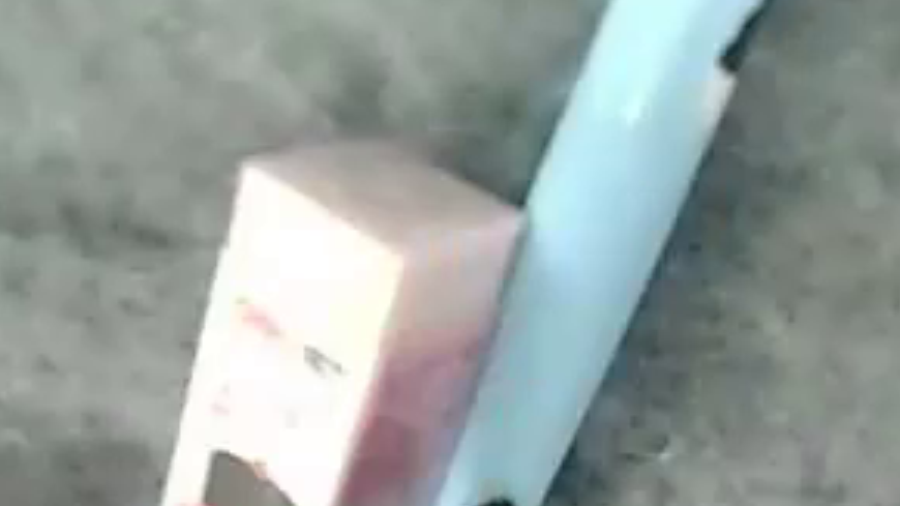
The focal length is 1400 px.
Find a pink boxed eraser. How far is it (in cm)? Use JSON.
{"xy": [315, 426], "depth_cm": 10.6}
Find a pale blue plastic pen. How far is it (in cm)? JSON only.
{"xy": [687, 20], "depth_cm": 10.1}
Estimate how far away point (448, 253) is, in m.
0.103
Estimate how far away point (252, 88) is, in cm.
10.8
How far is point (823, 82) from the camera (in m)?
0.106
